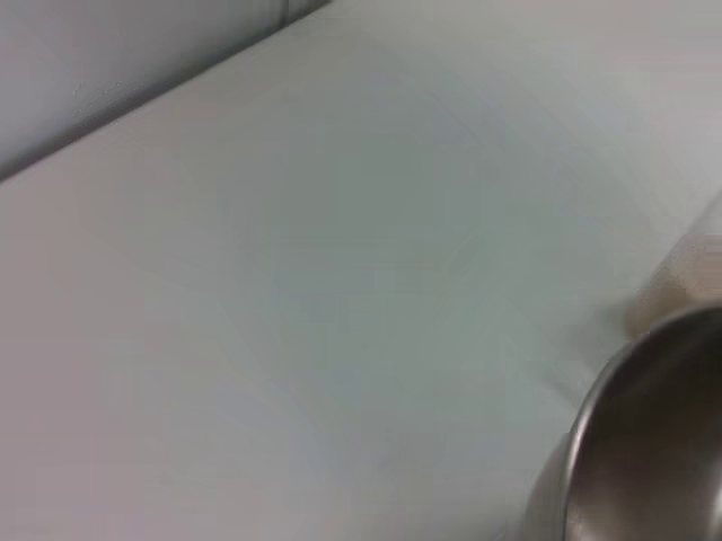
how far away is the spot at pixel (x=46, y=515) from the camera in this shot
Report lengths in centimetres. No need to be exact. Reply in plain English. Looking through the camera, the spot at pixel (x=46, y=515) is about 25 cm away.
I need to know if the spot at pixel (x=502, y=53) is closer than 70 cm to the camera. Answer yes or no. Yes
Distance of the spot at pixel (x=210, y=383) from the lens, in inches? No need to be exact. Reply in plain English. The spot at pixel (x=210, y=383) appears at a camera distance of 11 in.
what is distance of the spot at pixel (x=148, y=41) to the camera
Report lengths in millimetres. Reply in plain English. In camera coordinates, the spot at pixel (x=148, y=41) has a depth of 356 mm.
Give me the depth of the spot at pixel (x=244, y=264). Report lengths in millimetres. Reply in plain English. The spot at pixel (x=244, y=264) has a depth from the camera of 328 mm.
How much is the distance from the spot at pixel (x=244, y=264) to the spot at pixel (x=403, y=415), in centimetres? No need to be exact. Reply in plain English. The direct distance between the spot at pixel (x=244, y=264) and the spot at pixel (x=403, y=415) works out to 10 cm.
